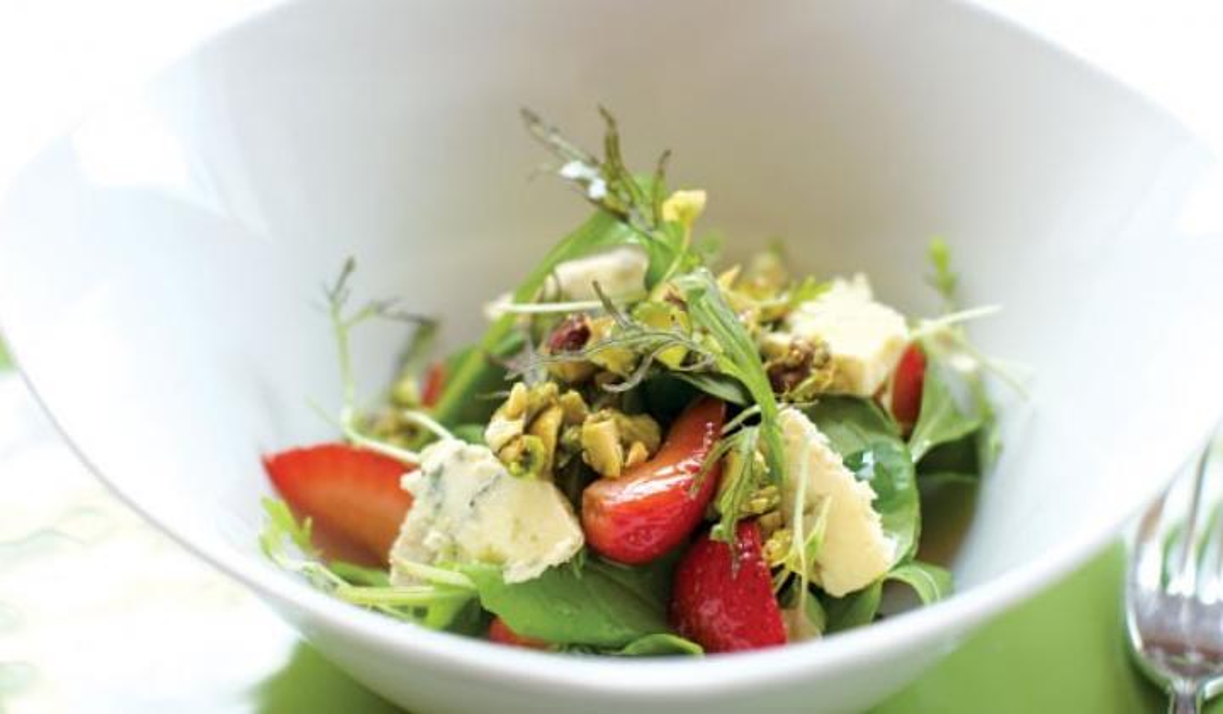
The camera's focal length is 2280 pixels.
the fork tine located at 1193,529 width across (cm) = 0.4
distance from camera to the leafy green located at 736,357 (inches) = 17.7
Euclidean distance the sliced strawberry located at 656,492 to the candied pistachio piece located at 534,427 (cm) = 3.1
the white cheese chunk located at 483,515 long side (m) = 0.034
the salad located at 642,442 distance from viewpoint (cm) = 46.1
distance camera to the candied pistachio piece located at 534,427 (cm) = 45.8
